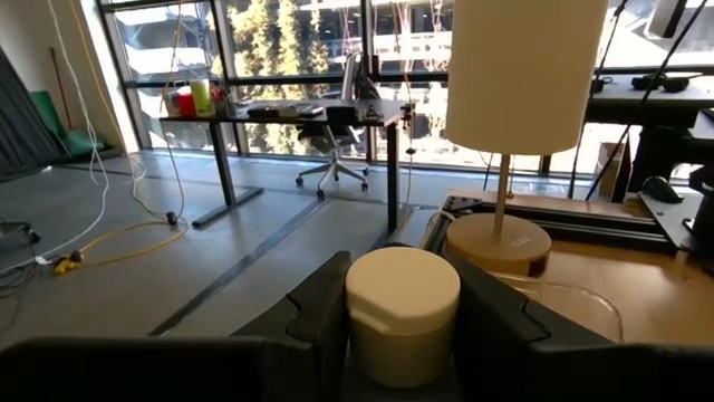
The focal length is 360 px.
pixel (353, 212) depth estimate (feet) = 8.6
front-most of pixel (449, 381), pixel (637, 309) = pixel (449, 381)
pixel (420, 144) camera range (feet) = 11.2
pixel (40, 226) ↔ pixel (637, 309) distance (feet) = 11.5
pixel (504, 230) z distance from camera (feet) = 1.7
